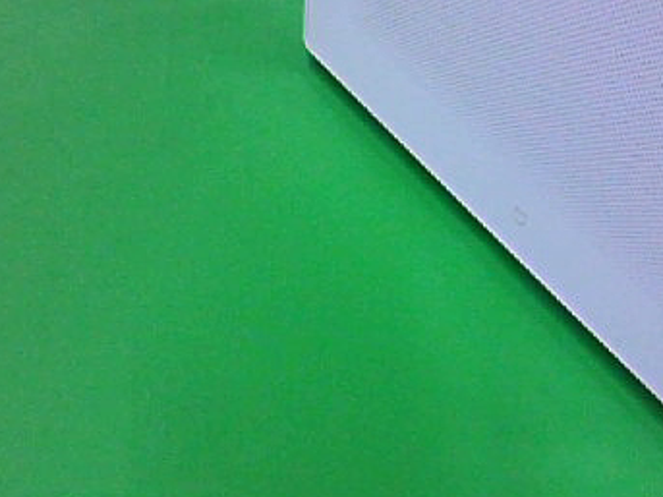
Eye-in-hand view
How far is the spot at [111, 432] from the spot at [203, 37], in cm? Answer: I'd say 26.4 cm.
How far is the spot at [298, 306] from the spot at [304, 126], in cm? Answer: I'd say 12.3 cm.
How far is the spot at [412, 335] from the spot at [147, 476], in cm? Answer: I'd say 13.3 cm.
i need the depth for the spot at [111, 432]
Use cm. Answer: Approximately 41.1 cm.
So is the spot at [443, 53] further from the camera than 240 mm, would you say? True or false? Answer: true
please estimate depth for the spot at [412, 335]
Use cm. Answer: About 44.6 cm.
